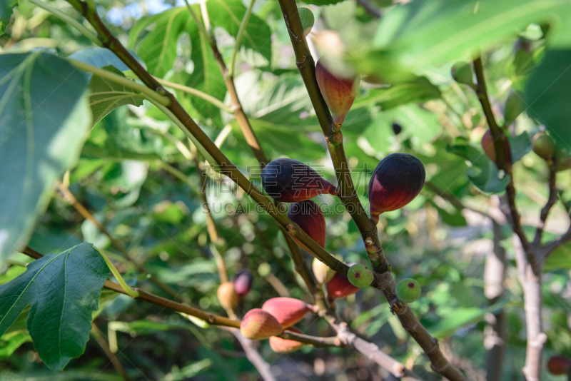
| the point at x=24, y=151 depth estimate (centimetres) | 27 |
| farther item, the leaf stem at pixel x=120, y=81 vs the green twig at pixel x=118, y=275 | green twig |
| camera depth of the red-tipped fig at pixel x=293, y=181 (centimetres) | 38 |
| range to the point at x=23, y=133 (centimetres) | 28 |
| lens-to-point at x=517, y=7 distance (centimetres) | 24 |
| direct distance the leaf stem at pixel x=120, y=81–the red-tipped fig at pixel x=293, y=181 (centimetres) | 13 |
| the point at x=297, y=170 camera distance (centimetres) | 38 |
